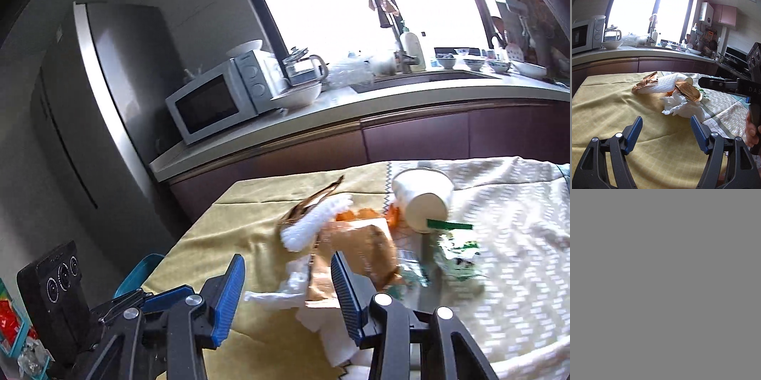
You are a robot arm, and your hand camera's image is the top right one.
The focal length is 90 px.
Q1. Depth reading at the cloth at 607,102?
[1] 0.197 m [2] 0.299 m
A1. 1

Q2. Now determine: the spot at pixel 626,122 or the trash at 675,93, which is farther from the camera?
[1] the trash at 675,93 [2] the spot at pixel 626,122
A2. 1

Q3. Is the spot at pixel 637,150 nearer the camera than the spot at pixel 726,71, or is it the reverse?
[1] the spot at pixel 637,150 [2] the spot at pixel 726,71
A3. 1

Q4. dist the cloth at 607,102 to the trash at 675,93?
[1] 0.096 m [2] 0.051 m [3] 0.178 m [4] 0.332 m
A4. 3

Q5. I'd like the distance from the camera to the spot at pixel 621,98.
[1] 0.219 m [2] 0.130 m
A5. 1

Q6. is the spot at pixel 666,135 behind the spot at pixel 686,116 depth-wise
[1] Yes [2] No
A6. 2

